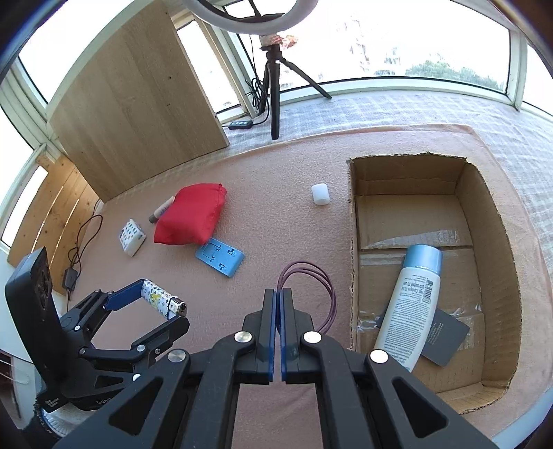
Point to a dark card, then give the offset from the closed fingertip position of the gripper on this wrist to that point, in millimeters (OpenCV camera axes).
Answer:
(446,338), offset (161, 59, 11)

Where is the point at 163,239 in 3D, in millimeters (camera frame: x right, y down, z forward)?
(-171, 0, 289)

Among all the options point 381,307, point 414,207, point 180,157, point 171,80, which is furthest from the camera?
point 180,157

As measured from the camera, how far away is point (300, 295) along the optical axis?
0.226 m

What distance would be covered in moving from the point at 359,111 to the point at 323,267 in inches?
13.54

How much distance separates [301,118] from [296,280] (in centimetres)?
34.5

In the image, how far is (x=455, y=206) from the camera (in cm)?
20.1

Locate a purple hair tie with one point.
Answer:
[311,280]

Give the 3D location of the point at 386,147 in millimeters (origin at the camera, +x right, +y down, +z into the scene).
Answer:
(176, -149, 288)

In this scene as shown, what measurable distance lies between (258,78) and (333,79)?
0.198 meters

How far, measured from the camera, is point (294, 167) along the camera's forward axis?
0.325 m

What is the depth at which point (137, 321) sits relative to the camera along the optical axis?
0.918ft

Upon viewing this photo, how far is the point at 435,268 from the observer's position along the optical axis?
6.29 inches

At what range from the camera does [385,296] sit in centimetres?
19.3

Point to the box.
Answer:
(356, 242)

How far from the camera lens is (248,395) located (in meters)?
0.187

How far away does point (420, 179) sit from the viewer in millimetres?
213

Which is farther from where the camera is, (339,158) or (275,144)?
(275,144)

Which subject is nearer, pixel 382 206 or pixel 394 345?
pixel 394 345

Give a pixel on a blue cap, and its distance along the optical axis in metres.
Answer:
(423, 258), 0.170 metres

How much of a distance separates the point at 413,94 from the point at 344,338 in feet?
1.805
